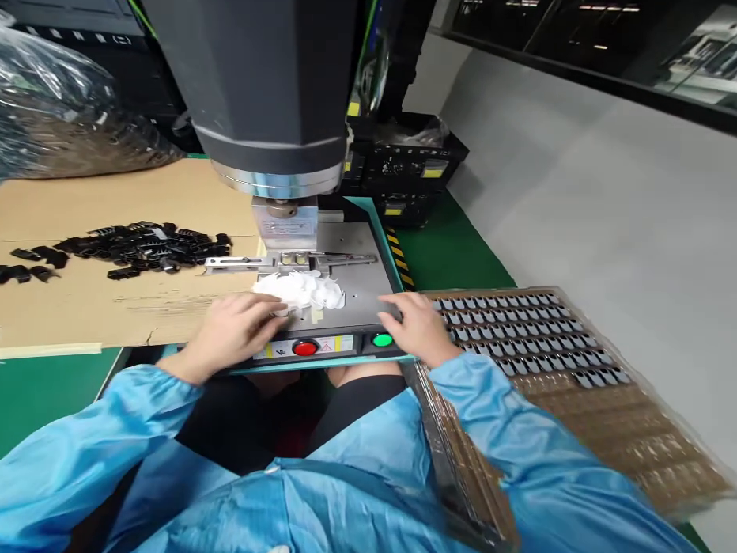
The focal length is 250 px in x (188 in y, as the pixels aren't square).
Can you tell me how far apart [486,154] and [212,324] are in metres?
2.253

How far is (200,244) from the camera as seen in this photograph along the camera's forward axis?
18.93 inches

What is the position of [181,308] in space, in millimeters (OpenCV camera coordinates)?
(-326, 74, 422)

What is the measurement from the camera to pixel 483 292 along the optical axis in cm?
77.5

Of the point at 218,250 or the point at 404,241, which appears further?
the point at 404,241

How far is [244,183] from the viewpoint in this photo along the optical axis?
266 mm

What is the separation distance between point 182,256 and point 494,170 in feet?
7.096

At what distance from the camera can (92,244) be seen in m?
0.446

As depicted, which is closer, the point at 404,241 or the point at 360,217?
the point at 360,217

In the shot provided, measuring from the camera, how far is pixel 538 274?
199.9 centimetres

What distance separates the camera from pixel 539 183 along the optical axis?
5.353 ft

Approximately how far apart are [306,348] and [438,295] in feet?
1.383

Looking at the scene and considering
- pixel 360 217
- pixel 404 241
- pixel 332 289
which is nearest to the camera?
pixel 332 289

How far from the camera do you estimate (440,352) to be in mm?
394

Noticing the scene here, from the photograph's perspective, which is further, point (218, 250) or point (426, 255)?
point (426, 255)

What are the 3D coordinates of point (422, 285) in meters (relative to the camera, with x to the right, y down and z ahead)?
(0.346, 0.077, 1.673)

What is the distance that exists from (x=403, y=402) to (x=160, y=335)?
0.466m

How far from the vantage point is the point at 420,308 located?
0.413 metres

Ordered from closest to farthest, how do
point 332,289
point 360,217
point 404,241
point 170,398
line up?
point 170,398
point 332,289
point 360,217
point 404,241

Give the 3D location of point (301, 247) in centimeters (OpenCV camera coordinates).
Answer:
(-11.0, -6.3, 40.9)

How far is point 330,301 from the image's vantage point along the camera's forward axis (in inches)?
18.65

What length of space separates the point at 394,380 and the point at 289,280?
0.380 meters

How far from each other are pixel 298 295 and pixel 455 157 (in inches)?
49.75
